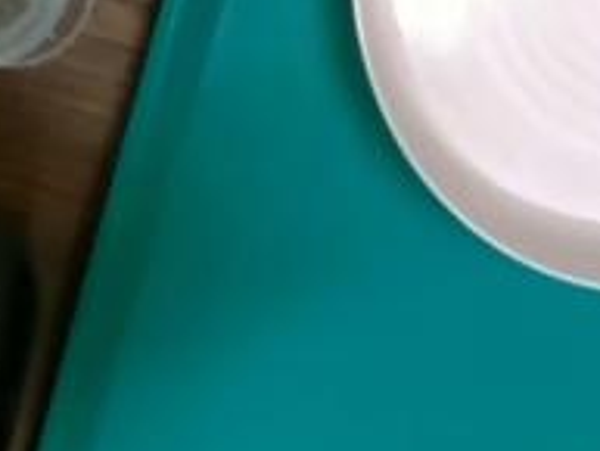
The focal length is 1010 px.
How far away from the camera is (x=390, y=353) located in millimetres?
309

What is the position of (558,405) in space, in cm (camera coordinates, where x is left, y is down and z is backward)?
(-8.1, 5.7, -32.0)

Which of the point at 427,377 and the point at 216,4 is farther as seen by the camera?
the point at 427,377

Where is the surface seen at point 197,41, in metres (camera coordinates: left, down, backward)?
(0.028, -0.051, -0.277)

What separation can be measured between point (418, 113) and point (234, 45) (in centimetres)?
5.5

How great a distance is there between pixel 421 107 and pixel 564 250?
2.41 inches

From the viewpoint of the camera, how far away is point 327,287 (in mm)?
301

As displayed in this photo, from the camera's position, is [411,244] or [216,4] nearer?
[216,4]

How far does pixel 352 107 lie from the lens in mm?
290

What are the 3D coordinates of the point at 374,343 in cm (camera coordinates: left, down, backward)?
(-2.2, 3.6, -30.7)

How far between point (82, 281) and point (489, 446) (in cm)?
13.7

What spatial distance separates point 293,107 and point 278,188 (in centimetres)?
2.4

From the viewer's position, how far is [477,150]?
291 millimetres

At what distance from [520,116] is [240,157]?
3.21 inches

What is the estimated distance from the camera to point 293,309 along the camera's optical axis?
0.301 meters

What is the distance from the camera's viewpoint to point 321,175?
0.962ft

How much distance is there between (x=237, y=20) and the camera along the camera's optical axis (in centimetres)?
28.0

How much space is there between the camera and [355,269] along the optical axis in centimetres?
30.1

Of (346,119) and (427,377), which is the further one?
(427,377)

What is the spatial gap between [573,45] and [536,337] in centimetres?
8.9

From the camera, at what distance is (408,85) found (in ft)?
0.927
